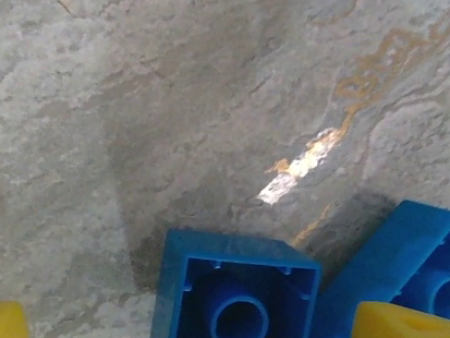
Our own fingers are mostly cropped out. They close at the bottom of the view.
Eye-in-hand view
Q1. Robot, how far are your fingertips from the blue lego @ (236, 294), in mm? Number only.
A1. 13

